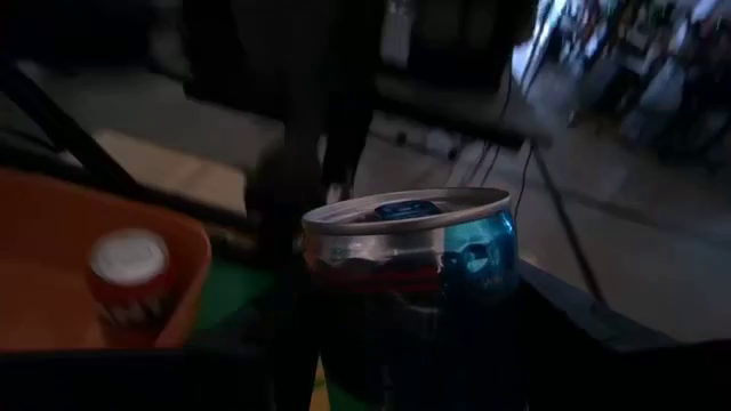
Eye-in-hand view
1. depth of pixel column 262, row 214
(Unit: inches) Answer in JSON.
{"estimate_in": 16.4}
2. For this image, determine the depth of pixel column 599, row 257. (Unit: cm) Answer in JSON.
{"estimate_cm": 214.6}
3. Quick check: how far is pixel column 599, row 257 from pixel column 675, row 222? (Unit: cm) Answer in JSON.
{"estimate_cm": 104.5}
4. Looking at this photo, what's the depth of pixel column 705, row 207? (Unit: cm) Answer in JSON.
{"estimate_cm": 297.9}
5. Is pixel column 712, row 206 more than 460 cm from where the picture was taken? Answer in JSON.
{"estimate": false}
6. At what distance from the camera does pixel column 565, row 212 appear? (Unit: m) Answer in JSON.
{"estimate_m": 2.423}
